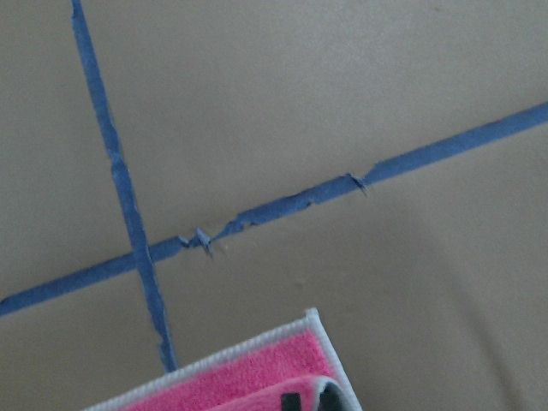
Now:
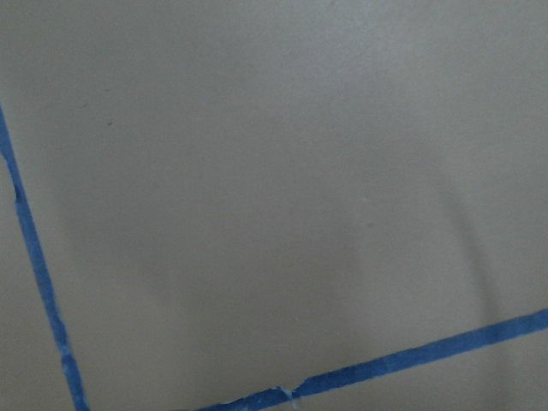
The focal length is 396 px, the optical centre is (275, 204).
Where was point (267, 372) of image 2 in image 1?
[334, 160]
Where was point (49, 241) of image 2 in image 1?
[105, 53]
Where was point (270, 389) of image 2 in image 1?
[338, 176]
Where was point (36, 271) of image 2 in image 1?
[89, 83]
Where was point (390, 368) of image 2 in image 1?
[466, 145]
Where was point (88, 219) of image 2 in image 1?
[147, 28]
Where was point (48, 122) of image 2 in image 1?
out of view
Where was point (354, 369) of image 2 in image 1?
[428, 149]
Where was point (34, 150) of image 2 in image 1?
out of view
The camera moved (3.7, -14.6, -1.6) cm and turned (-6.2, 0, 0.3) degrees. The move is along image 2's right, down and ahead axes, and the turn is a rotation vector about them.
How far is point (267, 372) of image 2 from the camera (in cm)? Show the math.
In image 1: (334, 160)
Lens distortion: small
Without the rotation = (334, 160) rotated by (6.2, 0, -0.3) degrees = (335, 116)
Disparity in y = 116 - 372 = -256 px
Pixels from centre = 116 - 204 = -88 px
Depth = (focal length × move down - pixels from centre × move ahead) / disparity = (396 × (-14.6) - (-88) × (-1.6)) / (-256) = (-5781.6 - 140.8) / (-256) = -5922.4 / (-256) = 23.1 cm
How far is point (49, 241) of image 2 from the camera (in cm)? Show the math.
In image 1: (105, 53)
Lens distortion: small
Without the rotation = (105, 53) rotated by (6.2, 0, -0.3) degrees = (96, 3)
Disparity in y = 3 - 241 = -238 px
Pixels from centre = 3 - 204 = -201 px
Depth = (focal length × move down - pixels from centre × move ahead) / disparity = (396 × (-14.6) - (-201) × (-1.6)) / (-238) = (-5781.6 - 321.6) / (-238) = -6103.2 / (-238) = 25.6 cm
